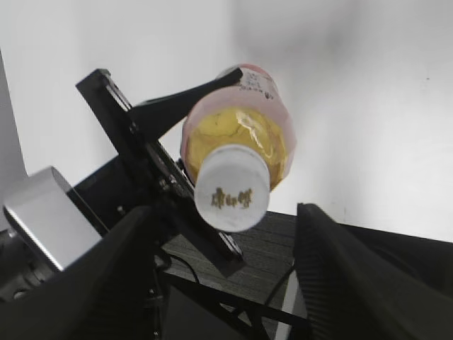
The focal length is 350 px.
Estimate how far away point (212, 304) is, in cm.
51.0
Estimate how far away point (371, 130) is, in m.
0.341
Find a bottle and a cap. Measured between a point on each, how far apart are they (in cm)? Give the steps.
Bottle: pixel (241, 138), depth ≈ 15.0 cm
Cap: pixel (233, 188), depth ≈ 12.8 cm
Gap across the image ≈ 2.0 cm
Depth gap = 15.0 - 12.8 = 2.2 cm
Total distance = √(gap across the image² + depth gap²) = √(2.0² + 2.2²) = 3.0 cm
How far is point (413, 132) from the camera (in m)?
0.323
